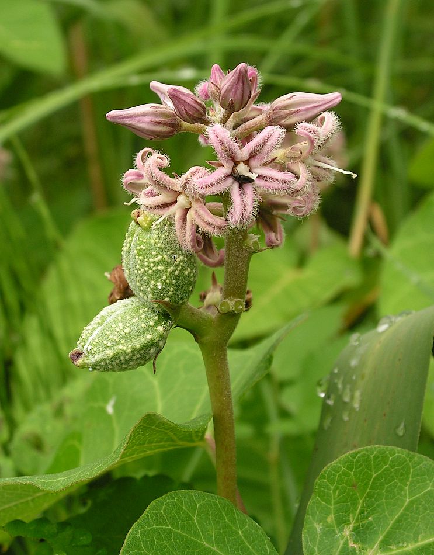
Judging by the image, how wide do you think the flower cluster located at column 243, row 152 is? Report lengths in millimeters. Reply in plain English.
The flower cluster located at column 243, row 152 is approximately 29 millimeters in width.
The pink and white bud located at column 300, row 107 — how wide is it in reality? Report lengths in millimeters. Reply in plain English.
The true width of the pink and white bud located at column 300, row 107 is 4 millimeters.
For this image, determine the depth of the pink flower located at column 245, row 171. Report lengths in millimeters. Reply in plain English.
Seen from the camera, the pink flower located at column 245, row 171 lies at a depth of 138 millimeters.
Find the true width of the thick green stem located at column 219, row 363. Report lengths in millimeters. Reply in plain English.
A gripper closing on the thick green stem located at column 219, row 363 needs an opening of about 3 millimeters.
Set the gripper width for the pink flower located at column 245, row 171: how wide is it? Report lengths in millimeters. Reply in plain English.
Measured across, the pink flower located at column 245, row 171 comes to 14 millimeters.
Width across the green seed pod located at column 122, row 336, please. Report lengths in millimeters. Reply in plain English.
The estimated width of the green seed pod located at column 122, row 336 is 9 millimeters.
